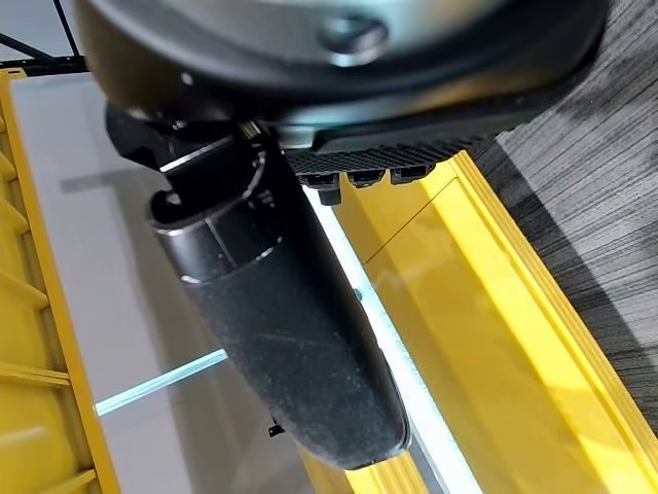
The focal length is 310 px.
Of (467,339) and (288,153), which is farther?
(467,339)

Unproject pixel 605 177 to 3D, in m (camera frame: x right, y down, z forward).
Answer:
(0.501, -0.143, 0.552)

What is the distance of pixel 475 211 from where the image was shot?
1.869 feet

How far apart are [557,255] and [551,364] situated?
25.4cm

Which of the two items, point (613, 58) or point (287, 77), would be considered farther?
point (613, 58)

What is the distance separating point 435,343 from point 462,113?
0.79m

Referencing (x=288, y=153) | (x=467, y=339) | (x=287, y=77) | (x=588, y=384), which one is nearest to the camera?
(x=287, y=77)

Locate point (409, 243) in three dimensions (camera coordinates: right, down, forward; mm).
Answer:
(200, -33, 738)

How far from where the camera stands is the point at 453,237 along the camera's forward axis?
24.65 inches

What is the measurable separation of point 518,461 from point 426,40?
33.59 inches

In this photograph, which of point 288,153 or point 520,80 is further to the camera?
point 288,153

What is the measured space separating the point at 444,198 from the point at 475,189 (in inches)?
2.55

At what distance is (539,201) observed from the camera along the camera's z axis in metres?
0.66

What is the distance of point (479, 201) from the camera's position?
1.833 ft

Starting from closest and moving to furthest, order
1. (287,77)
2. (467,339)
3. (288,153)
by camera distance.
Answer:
(287,77) → (288,153) → (467,339)

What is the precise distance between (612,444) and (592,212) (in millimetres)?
397

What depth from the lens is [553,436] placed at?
0.56 metres

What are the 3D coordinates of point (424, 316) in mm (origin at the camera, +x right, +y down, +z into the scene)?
(244, 147, 770)

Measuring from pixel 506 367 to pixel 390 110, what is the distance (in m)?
0.70

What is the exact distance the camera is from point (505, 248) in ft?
1.78

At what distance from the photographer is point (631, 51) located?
468mm

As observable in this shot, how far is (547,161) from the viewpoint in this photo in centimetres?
62.4

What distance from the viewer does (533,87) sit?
0.05m
